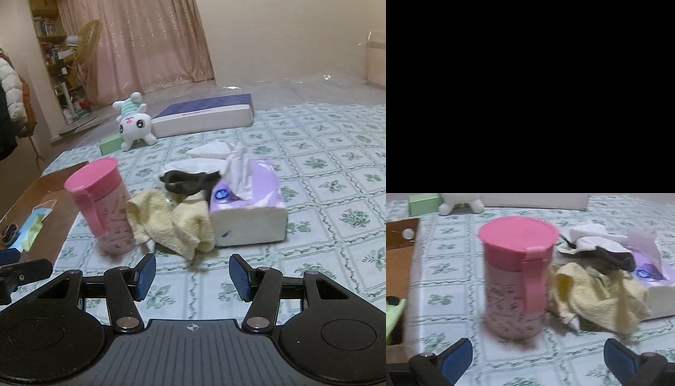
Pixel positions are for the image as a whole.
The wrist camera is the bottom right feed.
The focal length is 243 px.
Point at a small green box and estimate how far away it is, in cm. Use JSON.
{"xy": [425, 203], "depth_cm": 62.5}
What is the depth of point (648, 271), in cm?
34.4
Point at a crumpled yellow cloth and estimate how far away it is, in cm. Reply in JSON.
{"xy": [594, 301], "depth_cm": 32.5}
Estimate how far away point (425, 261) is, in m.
0.44
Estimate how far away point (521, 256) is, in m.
0.24
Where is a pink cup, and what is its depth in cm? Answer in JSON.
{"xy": [518, 280], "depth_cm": 26.0}
